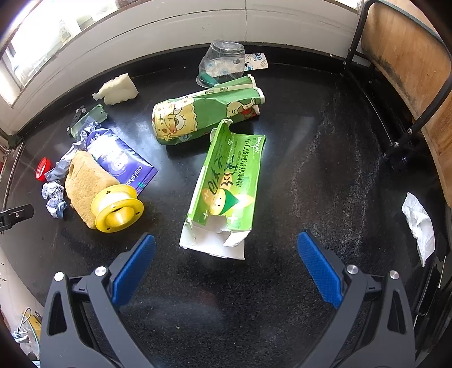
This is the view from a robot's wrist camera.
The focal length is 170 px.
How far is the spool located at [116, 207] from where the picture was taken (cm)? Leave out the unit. 13
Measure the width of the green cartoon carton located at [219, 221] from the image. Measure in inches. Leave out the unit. 2
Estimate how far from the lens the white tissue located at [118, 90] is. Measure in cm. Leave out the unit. 22
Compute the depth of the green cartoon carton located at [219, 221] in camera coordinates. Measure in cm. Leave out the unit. 14
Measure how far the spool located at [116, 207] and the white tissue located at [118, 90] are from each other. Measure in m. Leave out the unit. 0.22
